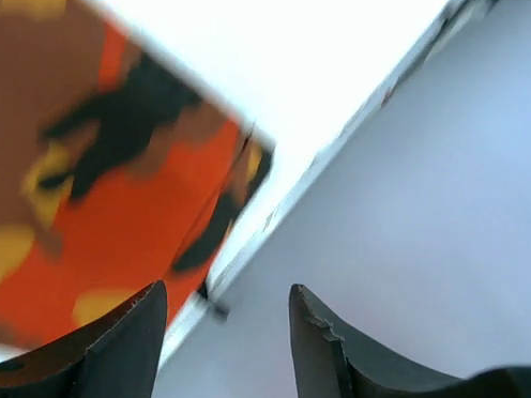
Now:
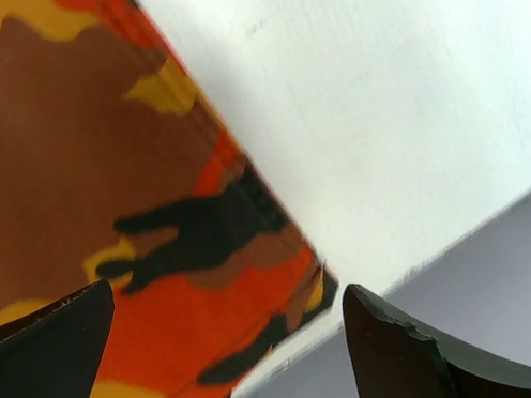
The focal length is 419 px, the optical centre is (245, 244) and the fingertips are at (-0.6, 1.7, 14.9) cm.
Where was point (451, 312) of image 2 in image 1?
[374, 179]
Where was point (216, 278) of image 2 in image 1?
[156, 164]
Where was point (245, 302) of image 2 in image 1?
[191, 184]
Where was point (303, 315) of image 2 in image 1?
[248, 183]
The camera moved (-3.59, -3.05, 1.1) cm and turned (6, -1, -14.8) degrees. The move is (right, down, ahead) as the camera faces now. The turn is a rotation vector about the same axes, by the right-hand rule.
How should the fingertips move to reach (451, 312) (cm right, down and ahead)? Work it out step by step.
In image 1: (374, 179)
Lens distortion: small
With the camera's turn undone = (374, 179) rotated by (-6, 1, 14.8) degrees = (388, 259)
Shift in x = 388 - 451 = -63 px
Pixels from centre = 388 - 245 = 143 px
Depth = (focal length * move right - pixels from centre * move ahead) / shift = (419 * (-3.59) - 143 * 1.1) / (-63) = (-1504.21 - 157.3) / (-63) = -1661.51 / (-63) = 26.4 cm
Right of the camera: about 13.1 cm
Down from the camera: about 4.4 cm
From the fingertips = (right, down, depth) - fingertips = (13.1, 4.4, 26.4) - (-0.6, 1.7, 14.9) = (13.7, 2.7, 11.5) cm
Would the fingertips close on that exact spot? no
